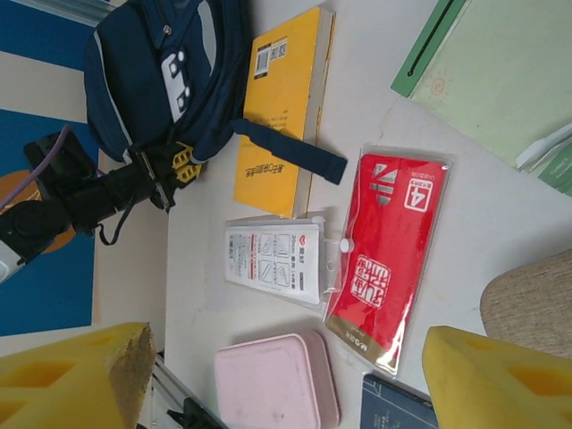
If the aim is to nudge the white packet near [273, 259] so it ends up nearer the red packet near [389, 250], should the gripper contact the white packet near [273, 259] on its right or left side from the camera's perspective?
Answer:
left
A hand sweeping in sideways from the left side of the frame would come level with which one first, the white packet near [273, 259] or the red packet near [389, 250]?
Answer:
the white packet
